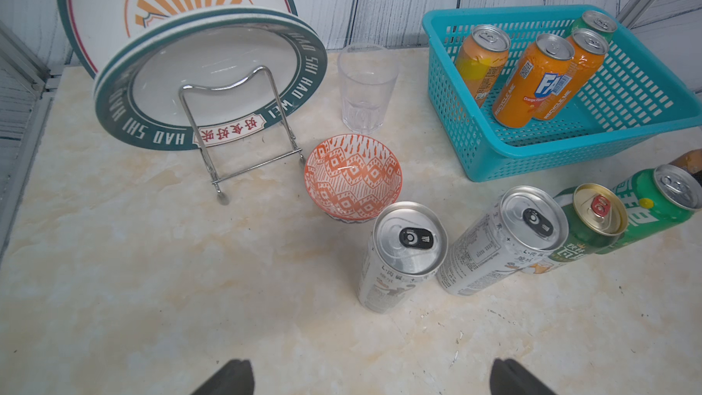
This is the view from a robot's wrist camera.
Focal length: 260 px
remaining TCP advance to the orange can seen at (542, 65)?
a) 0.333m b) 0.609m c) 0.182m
a
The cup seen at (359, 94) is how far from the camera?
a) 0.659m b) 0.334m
b
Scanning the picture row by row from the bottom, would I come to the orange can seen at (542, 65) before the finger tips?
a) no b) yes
a
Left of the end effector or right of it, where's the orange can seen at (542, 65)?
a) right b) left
a
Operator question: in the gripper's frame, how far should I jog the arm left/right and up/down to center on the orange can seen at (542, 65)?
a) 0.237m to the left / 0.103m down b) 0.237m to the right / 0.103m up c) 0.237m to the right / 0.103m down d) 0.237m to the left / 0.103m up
b
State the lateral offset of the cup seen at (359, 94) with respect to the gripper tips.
0.006m to the left
